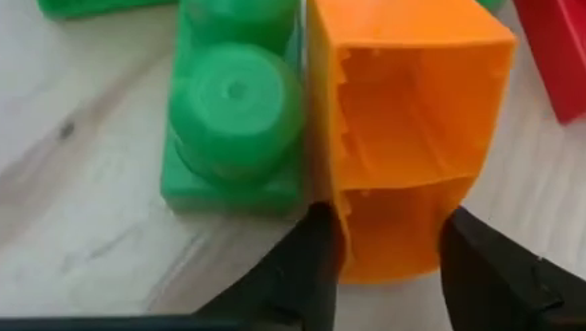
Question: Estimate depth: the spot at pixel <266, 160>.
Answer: 8.4 cm.

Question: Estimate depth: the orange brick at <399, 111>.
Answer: 9.1 cm.

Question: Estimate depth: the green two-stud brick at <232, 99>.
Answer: 8.2 cm.

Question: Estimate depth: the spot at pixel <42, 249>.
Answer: 10.6 cm.

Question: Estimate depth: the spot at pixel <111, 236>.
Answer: 10.8 cm.

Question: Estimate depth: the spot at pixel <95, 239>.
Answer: 10.7 cm.

